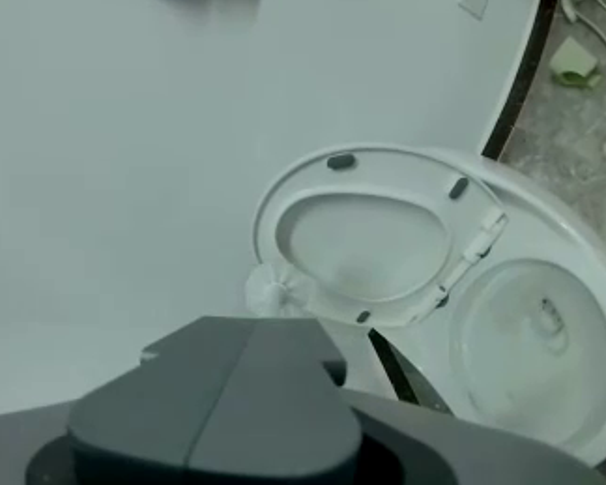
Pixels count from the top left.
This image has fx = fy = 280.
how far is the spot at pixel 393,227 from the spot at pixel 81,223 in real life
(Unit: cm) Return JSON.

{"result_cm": 82.7}

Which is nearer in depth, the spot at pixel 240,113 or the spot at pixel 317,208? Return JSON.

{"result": "spot at pixel 317,208"}

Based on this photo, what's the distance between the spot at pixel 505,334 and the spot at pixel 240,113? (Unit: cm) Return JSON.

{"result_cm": 81.8}

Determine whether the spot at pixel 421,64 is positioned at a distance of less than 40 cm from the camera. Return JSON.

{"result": false}

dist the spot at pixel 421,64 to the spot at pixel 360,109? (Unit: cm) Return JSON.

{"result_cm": 20.5}

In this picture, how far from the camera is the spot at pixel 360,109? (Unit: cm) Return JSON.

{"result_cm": 68.6}

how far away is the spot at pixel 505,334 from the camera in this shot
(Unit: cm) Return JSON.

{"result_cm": 59.2}

